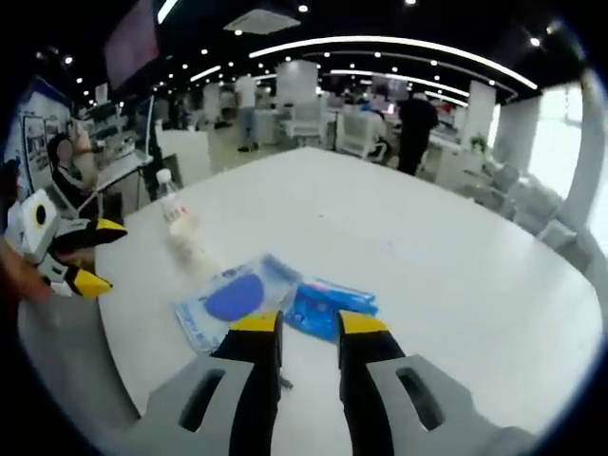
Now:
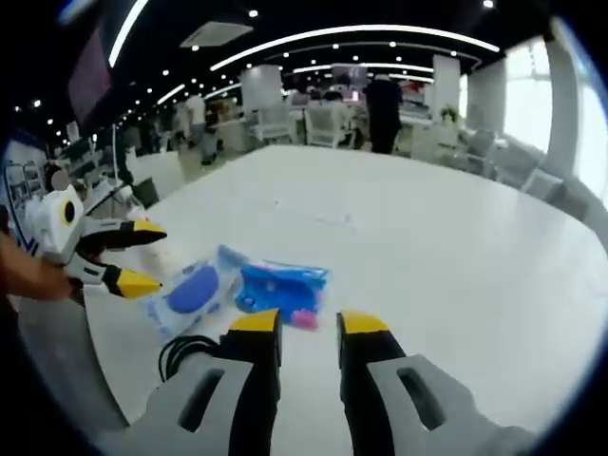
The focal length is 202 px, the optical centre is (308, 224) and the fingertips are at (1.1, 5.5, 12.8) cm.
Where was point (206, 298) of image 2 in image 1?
[251, 308]
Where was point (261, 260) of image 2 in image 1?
[312, 278]
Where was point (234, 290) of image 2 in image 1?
[284, 305]
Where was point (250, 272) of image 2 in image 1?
[305, 291]
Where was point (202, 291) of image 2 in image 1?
[246, 299]
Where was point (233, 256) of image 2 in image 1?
[282, 270]
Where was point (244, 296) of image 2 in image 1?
[294, 313]
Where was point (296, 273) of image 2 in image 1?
[345, 295]
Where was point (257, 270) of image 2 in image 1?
[313, 290]
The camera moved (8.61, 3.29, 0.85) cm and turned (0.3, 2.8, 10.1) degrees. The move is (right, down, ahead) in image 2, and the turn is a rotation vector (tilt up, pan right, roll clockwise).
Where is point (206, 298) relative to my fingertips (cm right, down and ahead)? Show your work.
In image 1: (251, 308)
Lens distortion: too large to triangulate
Depth by eye ≈ 28.1 cm
Right of the camera ≈ -16.5 cm
Down from the camera ≈ 12.1 cm
From the fingertips = (right, down, depth) - fingertips = (-16.5, 12.1, 28.1) - (1.1, 5.5, 12.8) = (-17.6, 6.6, 15.3) cm
If I closed now, would that point be between the fingertips? no
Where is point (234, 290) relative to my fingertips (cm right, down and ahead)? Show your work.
In image 1: (284, 305)
Lens distortion: too large to triangulate
Depth by eye ≈ 29.8 cm
Right of the camera ≈ -12.0 cm
Down from the camera ≈ 10.7 cm
From the fingertips = (right, down, depth) - fingertips = (-12.0, 10.7, 29.8) - (1.1, 5.5, 12.8) = (-13.1, 5.2, 17.0) cm
If I closed now, would that point be between the fingertips? no
